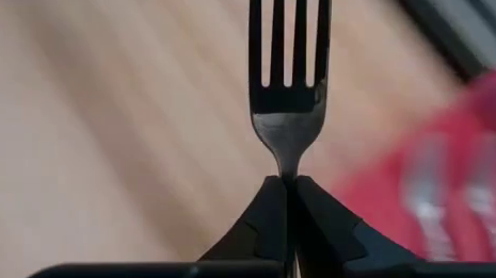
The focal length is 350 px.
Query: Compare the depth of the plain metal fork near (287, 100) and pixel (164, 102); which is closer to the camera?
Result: the plain metal fork near (287, 100)
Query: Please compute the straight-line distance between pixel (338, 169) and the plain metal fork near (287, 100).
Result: 177 millimeters
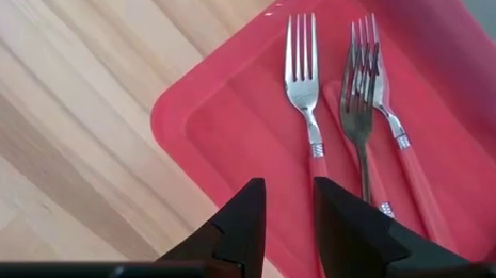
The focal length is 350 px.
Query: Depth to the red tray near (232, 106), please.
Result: 248 millimeters
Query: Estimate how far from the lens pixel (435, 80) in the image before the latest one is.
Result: 288 millimeters
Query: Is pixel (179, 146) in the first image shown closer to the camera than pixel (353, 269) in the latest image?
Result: no
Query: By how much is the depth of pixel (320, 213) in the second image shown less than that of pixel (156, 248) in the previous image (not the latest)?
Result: 145 millimeters
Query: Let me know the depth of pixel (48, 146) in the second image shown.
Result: 234 millimeters
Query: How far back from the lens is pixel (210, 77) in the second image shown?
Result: 247 millimeters
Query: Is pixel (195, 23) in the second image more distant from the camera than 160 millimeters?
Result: yes
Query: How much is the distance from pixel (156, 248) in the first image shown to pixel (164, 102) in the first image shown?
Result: 105 millimeters
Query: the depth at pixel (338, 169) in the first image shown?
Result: 265 millimeters
